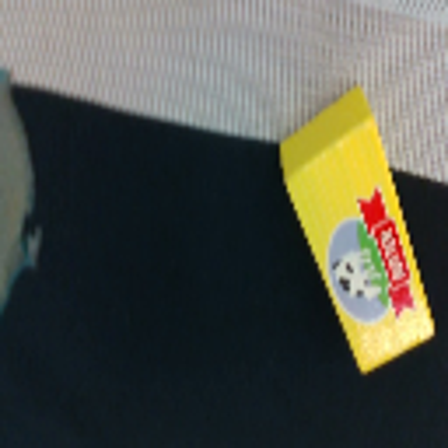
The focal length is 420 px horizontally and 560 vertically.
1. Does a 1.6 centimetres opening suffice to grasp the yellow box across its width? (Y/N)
N
